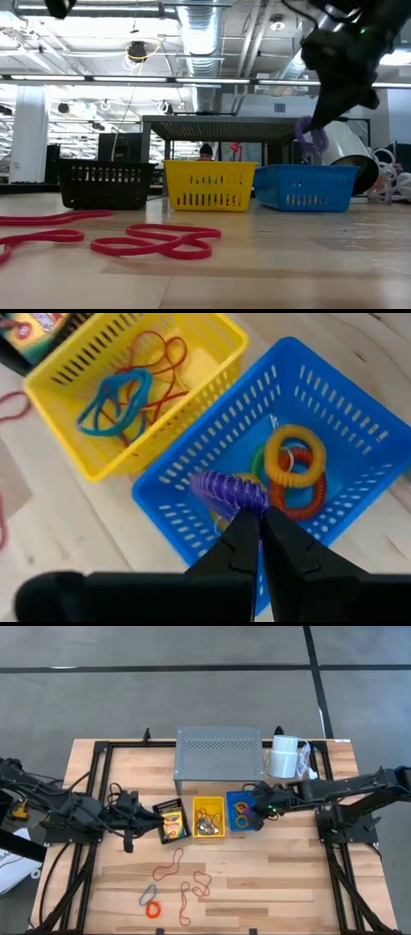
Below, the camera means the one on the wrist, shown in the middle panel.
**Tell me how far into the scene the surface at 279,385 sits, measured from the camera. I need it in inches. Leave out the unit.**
8.3

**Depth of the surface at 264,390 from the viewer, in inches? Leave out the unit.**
8.0

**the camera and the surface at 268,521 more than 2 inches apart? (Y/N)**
Y.

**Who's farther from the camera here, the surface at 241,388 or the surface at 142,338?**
surface at 142,338

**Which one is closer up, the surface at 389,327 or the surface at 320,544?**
surface at 320,544

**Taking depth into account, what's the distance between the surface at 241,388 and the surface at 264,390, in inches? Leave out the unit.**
1.0

